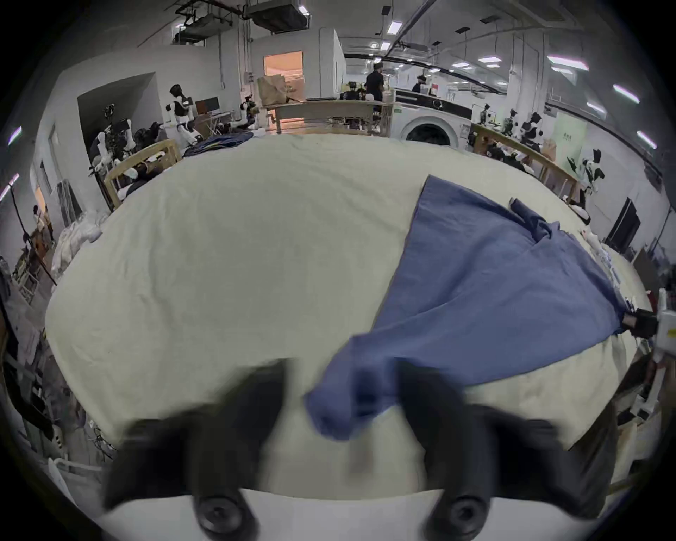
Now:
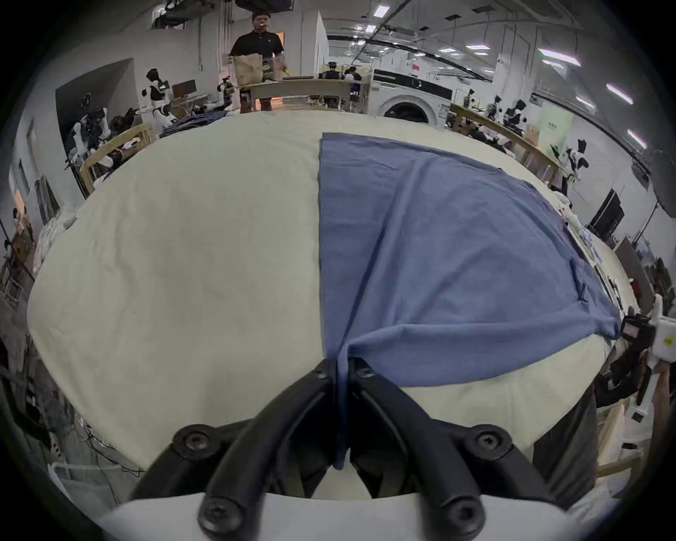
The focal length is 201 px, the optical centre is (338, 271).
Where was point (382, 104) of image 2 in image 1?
[405, 126]
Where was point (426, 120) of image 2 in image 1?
[447, 142]
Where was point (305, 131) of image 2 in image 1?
[338, 160]
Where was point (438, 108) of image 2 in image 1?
[459, 129]
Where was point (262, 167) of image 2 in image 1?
[303, 203]
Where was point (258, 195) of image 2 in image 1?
[305, 237]
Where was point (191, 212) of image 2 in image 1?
[234, 250]
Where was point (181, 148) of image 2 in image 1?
[211, 171]
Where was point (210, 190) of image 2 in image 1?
[252, 226]
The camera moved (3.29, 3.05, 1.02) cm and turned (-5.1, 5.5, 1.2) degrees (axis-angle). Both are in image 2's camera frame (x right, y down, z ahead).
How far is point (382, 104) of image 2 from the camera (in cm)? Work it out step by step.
Same point in image 1: (405, 126)
Lens distortion: too large to triangulate
Depth ≈ 101.6 cm
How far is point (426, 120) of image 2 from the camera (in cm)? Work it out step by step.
Same point in image 1: (447, 142)
Lens distortion: too large to triangulate
Depth ≈ 108.8 cm
